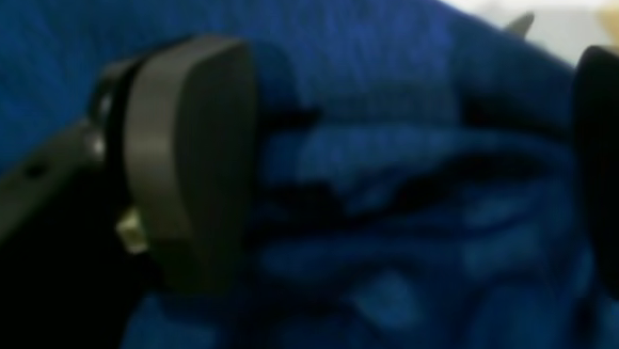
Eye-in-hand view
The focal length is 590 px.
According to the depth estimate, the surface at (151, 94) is 8 cm from the camera.
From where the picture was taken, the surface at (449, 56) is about 10 cm away.
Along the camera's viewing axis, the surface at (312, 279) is 12 cm out.
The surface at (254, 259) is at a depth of 12 cm.
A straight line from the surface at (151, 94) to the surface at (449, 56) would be 5 cm long.
